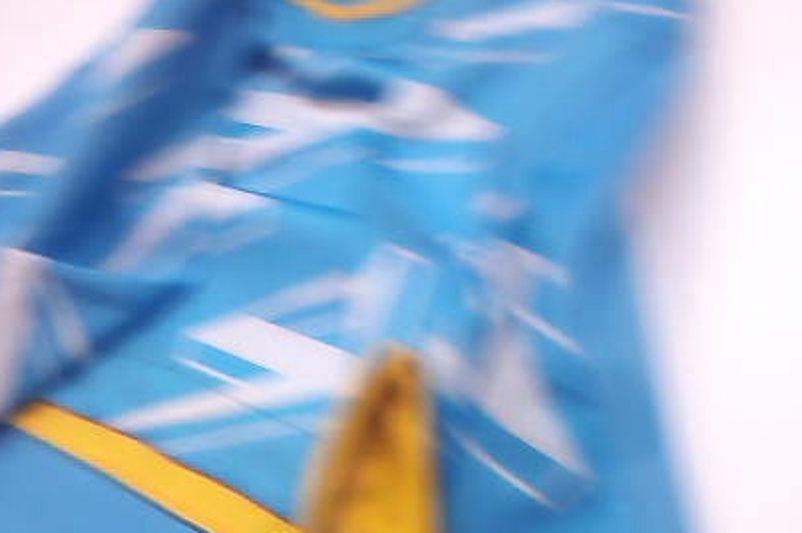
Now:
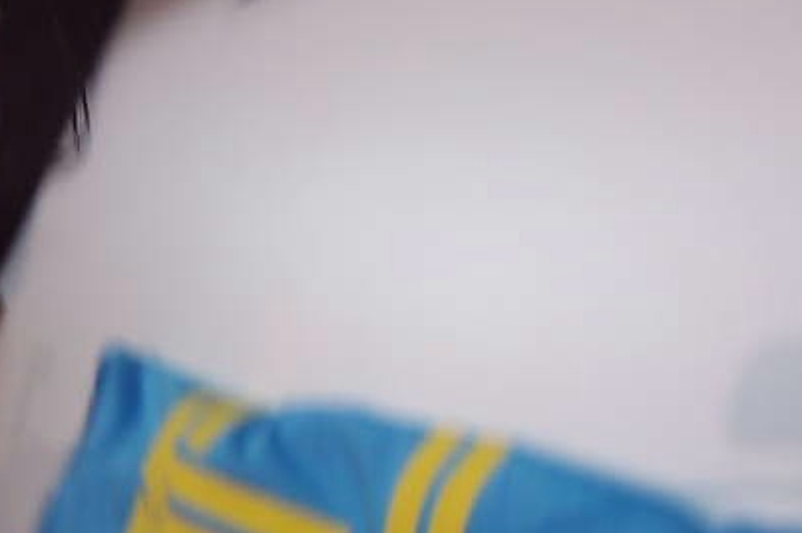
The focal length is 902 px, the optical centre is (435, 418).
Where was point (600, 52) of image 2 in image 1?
out of view
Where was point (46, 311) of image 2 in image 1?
out of view
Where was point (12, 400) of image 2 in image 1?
out of view
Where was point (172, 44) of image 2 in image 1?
out of view
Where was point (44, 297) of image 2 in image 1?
out of view
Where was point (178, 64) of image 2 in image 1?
out of view
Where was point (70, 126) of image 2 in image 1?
out of view
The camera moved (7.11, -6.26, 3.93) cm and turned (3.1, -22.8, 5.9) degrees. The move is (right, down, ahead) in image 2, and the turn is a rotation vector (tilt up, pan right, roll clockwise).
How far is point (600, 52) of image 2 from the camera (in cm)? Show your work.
Same point in image 1: out of view, so can't triangulate
Estimated depth ≈ 29.1 cm
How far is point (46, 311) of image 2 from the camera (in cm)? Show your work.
Same point in image 1: out of view, so can't triangulate
Estimated depth ≈ 64.4 cm
